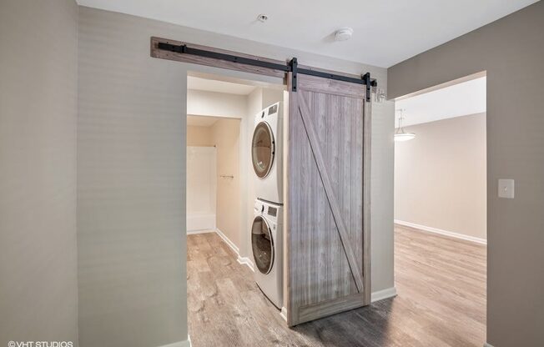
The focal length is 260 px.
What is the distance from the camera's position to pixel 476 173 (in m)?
4.84

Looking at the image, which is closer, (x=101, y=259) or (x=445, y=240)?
(x=101, y=259)

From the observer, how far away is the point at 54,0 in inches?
50.2

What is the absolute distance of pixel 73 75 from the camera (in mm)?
1565

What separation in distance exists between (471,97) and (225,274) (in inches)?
168

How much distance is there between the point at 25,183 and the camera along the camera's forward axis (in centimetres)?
102

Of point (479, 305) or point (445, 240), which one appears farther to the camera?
point (445, 240)

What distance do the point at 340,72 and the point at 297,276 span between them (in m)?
1.90

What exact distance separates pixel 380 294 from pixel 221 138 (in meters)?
3.77

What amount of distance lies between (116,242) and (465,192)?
19.1ft

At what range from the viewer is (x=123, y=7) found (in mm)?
1666

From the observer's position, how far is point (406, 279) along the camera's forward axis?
312 centimetres

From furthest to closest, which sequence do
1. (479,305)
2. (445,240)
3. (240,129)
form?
(445,240), (240,129), (479,305)

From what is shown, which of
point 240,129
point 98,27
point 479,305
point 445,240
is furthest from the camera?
point 445,240

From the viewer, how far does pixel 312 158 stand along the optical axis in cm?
228

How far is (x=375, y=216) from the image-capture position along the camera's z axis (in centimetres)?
263

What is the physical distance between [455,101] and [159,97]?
4.25m

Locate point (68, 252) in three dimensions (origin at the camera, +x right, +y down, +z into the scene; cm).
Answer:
(-118, 46, 150)

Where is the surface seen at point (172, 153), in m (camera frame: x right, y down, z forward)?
(-0.72, -0.14, 1.85)

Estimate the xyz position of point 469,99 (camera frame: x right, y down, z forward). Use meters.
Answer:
(2.97, -1.11, 3.89)

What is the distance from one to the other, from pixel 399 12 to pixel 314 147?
111 cm

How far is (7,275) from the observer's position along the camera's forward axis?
89 centimetres
